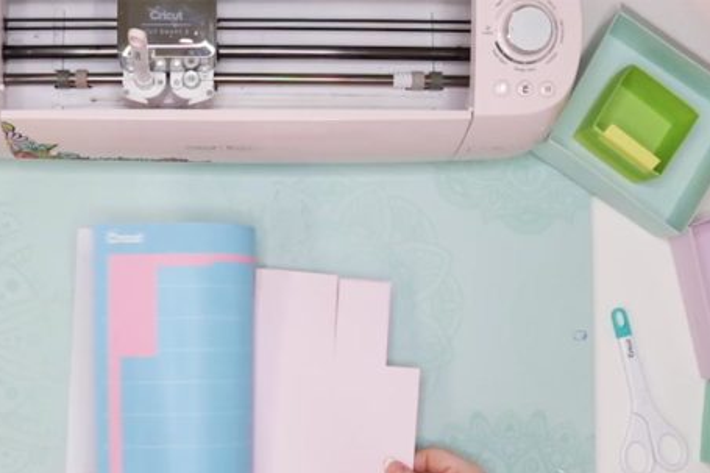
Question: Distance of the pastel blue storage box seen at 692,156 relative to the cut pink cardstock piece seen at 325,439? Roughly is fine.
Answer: 37 centimeters

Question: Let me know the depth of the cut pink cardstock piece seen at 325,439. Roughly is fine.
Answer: About 133 centimeters from the camera.

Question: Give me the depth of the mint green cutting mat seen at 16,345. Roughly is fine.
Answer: 136 centimeters or so.

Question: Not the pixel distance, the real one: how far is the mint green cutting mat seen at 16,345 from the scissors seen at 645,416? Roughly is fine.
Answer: Around 51 centimeters.

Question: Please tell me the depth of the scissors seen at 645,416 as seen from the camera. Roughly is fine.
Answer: Close to 135 centimeters.

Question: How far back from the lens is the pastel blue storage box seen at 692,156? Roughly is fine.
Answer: The depth is 133 centimeters.

